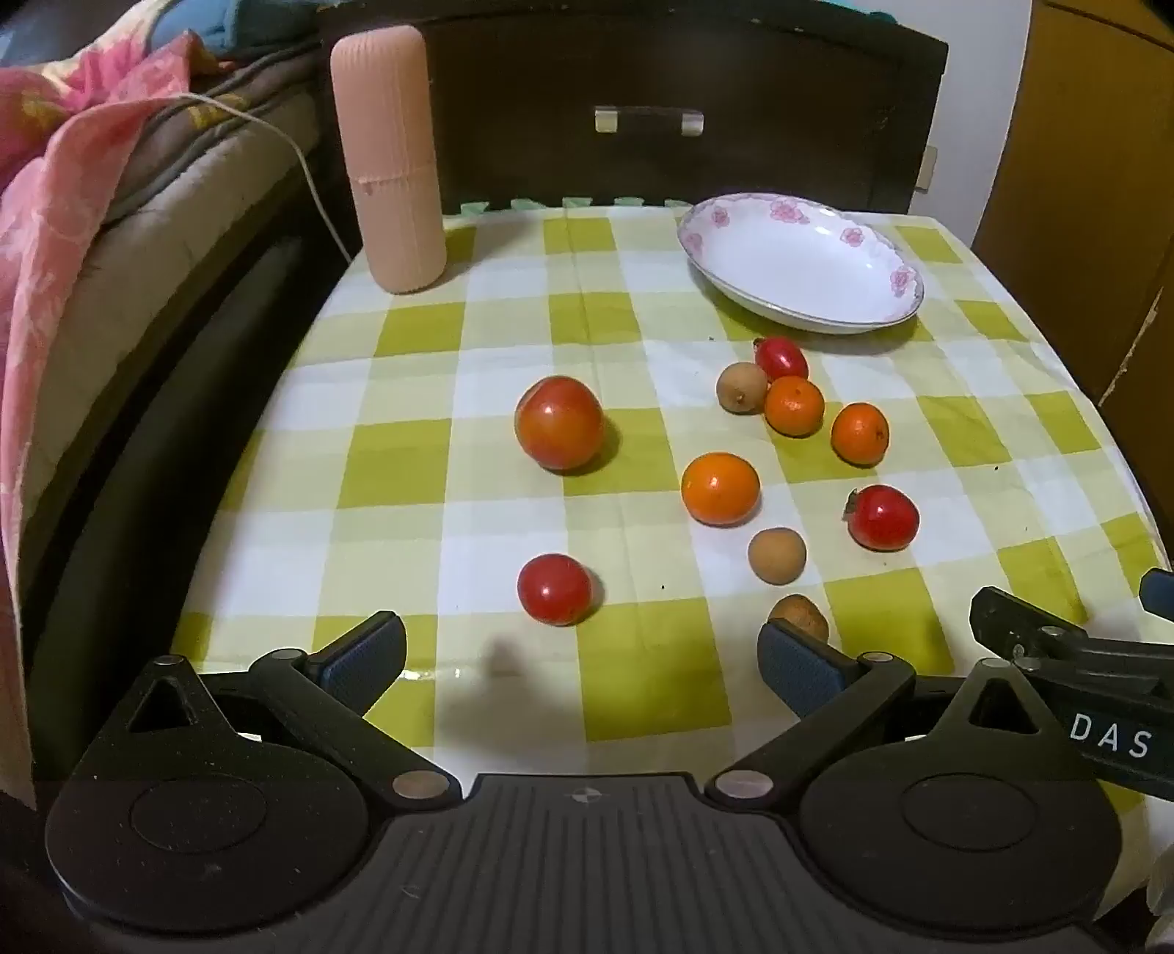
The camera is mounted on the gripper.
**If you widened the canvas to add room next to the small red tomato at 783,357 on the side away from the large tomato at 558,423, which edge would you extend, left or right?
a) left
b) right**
b

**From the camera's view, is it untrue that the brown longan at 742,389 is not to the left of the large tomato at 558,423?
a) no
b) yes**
a

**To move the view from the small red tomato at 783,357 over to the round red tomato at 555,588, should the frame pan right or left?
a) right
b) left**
b

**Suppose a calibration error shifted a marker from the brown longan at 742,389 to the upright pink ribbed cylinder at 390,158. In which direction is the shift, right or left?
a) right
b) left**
b

